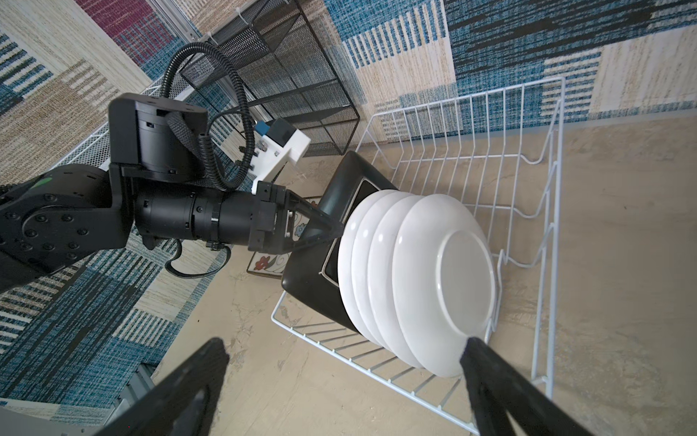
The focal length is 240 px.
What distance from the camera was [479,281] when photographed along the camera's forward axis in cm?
28.9

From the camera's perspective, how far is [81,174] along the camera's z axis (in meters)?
0.213

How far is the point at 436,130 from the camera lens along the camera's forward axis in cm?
59.8

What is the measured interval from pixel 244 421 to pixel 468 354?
494mm

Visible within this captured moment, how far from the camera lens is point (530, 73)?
43.7cm

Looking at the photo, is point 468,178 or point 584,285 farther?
point 468,178

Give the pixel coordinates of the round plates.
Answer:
[445, 287]

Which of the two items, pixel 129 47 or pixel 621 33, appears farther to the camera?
pixel 129 47

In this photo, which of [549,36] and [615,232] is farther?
[549,36]

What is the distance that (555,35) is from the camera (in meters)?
0.386

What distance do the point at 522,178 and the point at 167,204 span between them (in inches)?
20.33

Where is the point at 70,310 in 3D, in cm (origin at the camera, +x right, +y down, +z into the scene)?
(-61.6, 20.0, 54.8)

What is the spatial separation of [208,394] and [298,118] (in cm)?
72.4

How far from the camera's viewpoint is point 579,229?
1.132 feet

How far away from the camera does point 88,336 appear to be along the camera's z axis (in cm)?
57.4

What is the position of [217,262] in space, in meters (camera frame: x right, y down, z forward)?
(-0.412, 0.145, 0.793)

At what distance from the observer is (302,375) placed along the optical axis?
0.423 metres

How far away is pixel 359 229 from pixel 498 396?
0.225 meters
